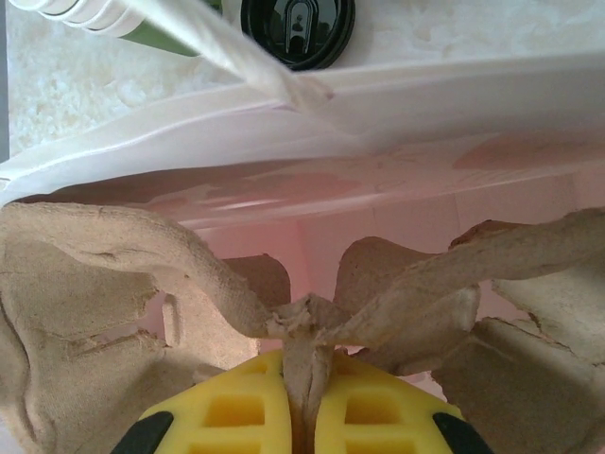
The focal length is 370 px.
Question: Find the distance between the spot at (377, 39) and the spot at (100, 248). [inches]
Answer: 10.9 inches.

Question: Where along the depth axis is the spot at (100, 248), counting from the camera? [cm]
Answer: 8.6 centimetres.

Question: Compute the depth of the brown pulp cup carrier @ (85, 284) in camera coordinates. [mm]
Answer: 106 millimetres.

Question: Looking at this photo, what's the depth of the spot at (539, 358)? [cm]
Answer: 10.6 centimetres.

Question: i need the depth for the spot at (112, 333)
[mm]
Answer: 118 millimetres.

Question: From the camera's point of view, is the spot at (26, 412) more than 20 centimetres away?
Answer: Nope.

